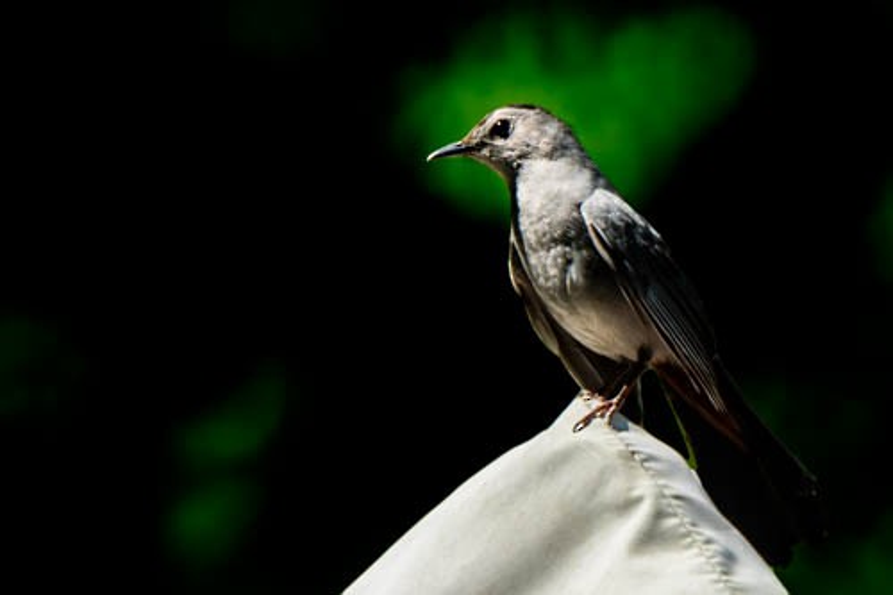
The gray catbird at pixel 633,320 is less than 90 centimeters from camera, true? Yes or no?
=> Yes.
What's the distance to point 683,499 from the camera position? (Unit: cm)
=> About 47.7 centimeters.
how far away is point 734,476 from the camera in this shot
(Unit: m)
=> About 0.611 meters.
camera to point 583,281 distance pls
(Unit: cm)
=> About 64.0 centimeters.
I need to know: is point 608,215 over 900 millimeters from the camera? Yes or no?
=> No.
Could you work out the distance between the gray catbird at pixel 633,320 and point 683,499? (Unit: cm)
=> About 17.1 centimeters.
